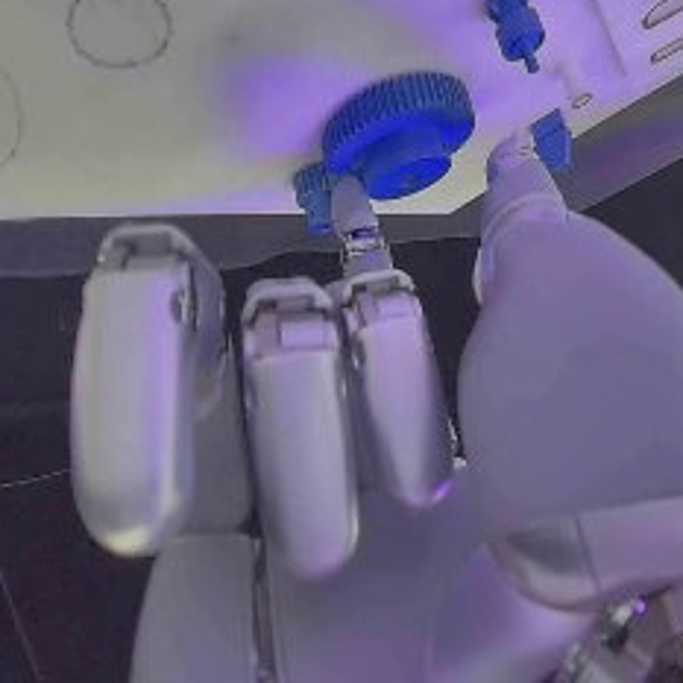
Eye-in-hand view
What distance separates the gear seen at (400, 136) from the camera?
It's 123 mm away.
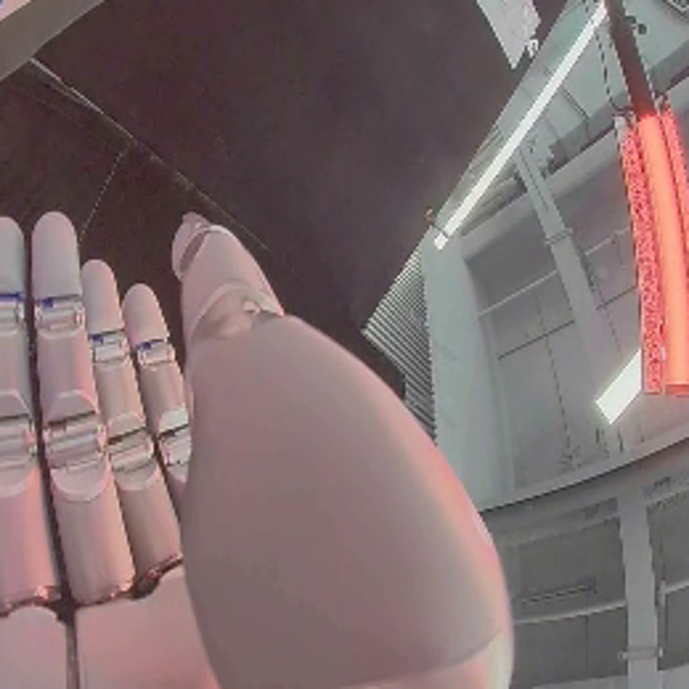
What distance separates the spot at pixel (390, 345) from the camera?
It's 1625 mm away.
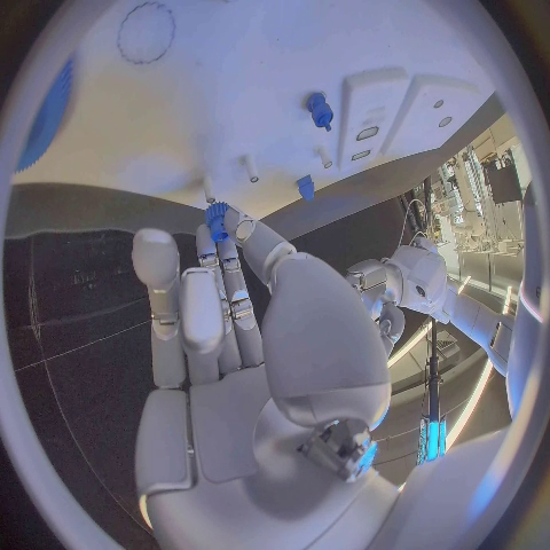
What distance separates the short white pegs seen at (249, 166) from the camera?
It's 117 mm away.
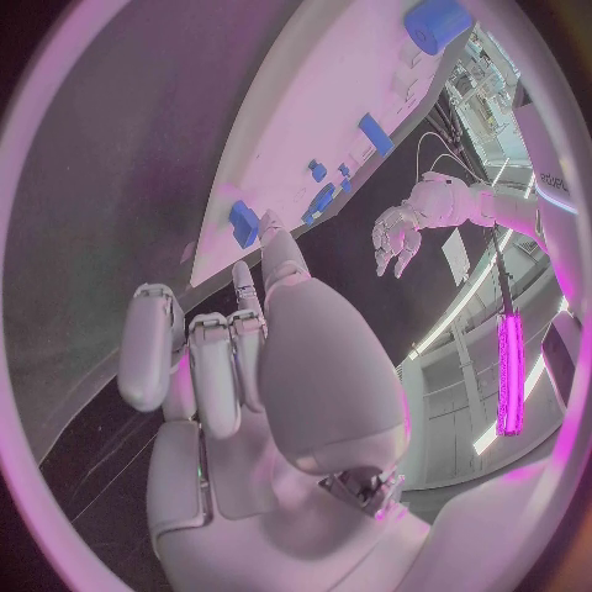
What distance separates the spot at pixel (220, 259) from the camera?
It's 177 mm away.
